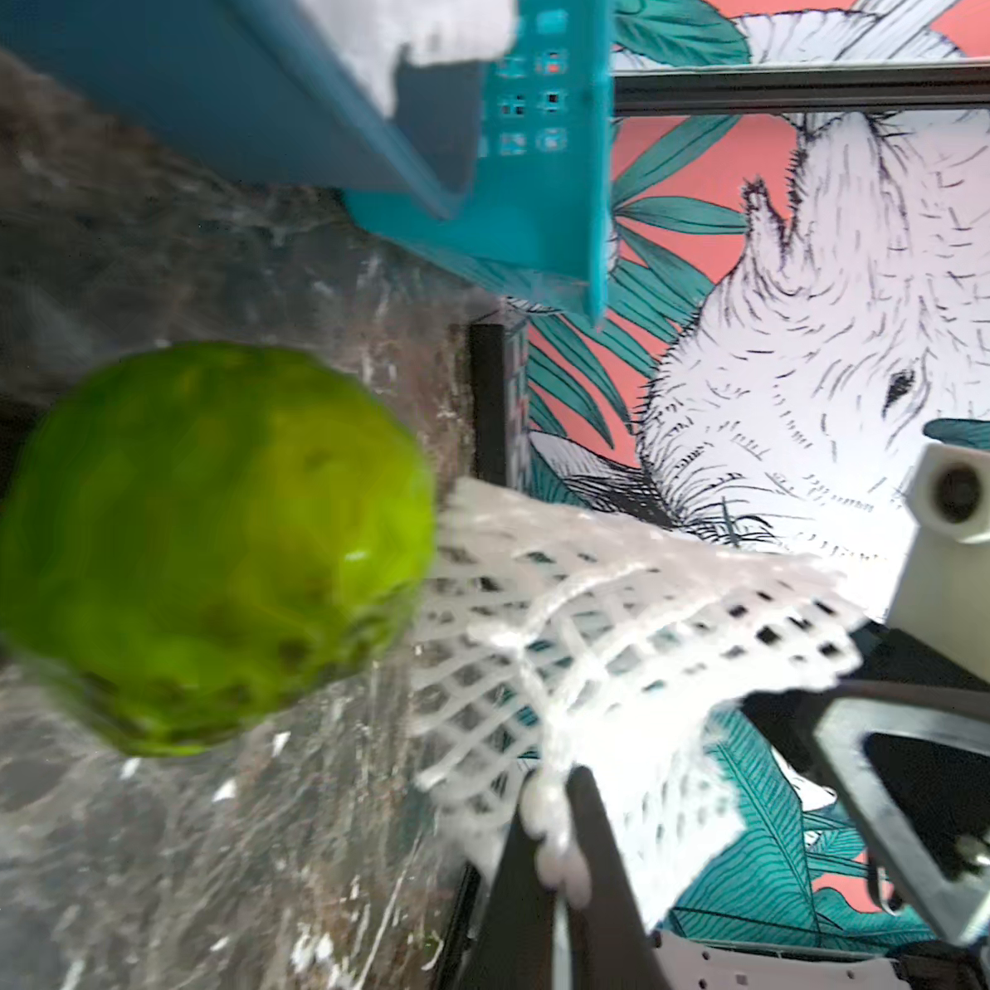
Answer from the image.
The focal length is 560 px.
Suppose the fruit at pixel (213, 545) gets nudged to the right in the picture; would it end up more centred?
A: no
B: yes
B: yes
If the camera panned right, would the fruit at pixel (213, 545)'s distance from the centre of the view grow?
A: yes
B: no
A: yes
